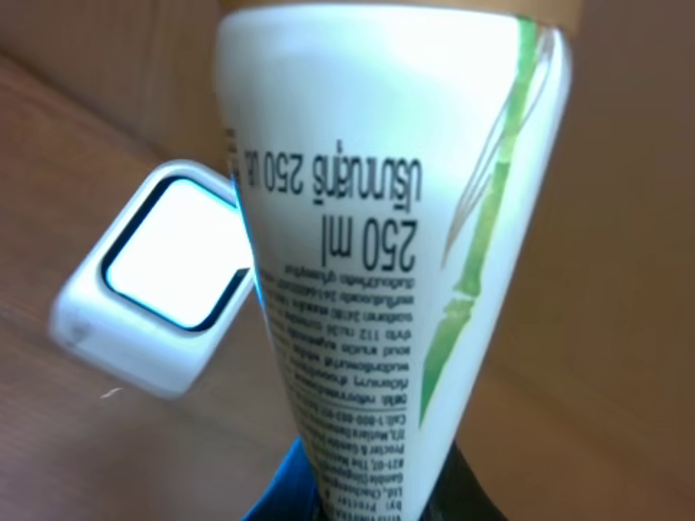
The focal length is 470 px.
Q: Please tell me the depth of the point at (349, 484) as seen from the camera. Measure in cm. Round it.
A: 6 cm
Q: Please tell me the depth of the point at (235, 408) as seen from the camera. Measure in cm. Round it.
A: 34 cm
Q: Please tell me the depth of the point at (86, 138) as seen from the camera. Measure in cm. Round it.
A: 38 cm
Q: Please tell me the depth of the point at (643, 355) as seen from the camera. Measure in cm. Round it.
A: 38 cm
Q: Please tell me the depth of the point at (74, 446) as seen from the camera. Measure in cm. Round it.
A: 29 cm
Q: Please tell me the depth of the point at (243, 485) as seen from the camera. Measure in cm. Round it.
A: 32 cm
